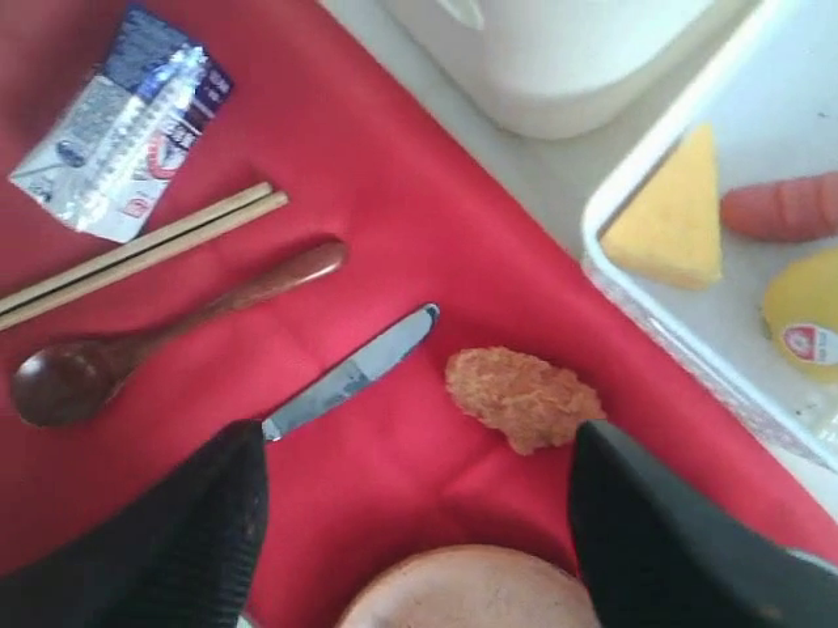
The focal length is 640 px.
- In standard pixel coordinates, does the red sausage have a larger x-coordinate than the crumbly breaded morsel?
- Yes.
- Splitting the image down the middle, would the left piece hold more or less of the red sausage than the right piece?
- Less.
- If a tool sits on the right side of the crumbly breaded morsel in the camera's view and pushes it sideways, will the crumbly breaded morsel move away from the gripper?
- No.
